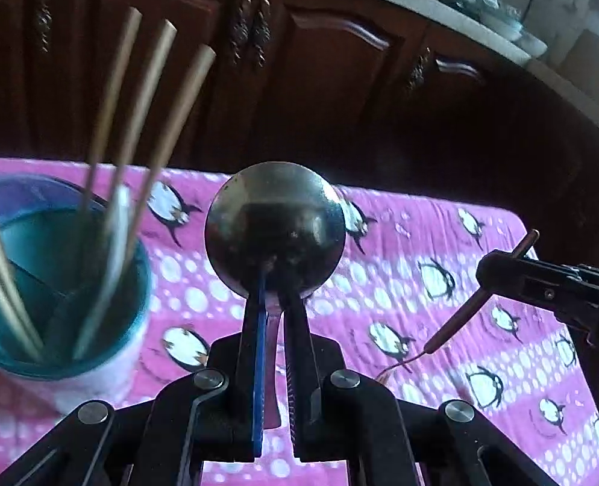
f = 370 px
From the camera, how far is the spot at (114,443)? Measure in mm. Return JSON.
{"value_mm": 60}
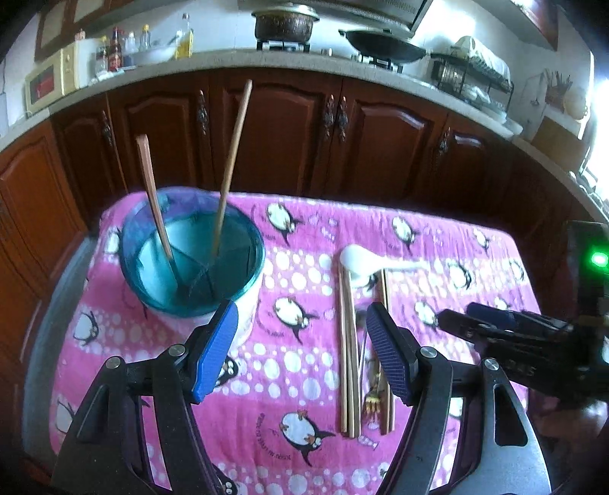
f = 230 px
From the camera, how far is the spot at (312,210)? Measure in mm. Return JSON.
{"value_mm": 340}
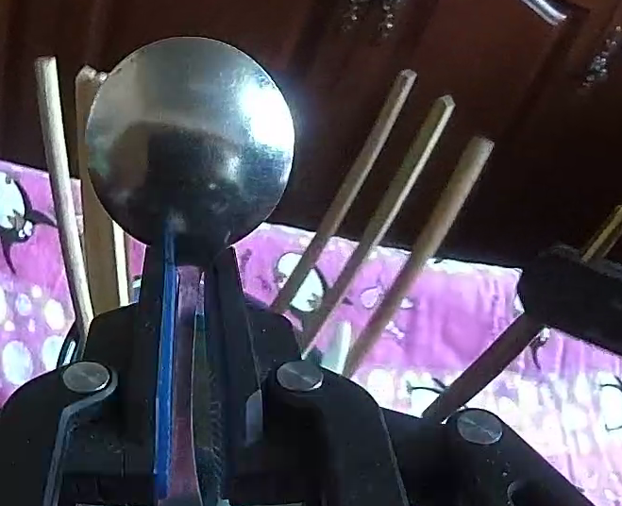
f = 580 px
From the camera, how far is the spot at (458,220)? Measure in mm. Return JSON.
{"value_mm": 1070}
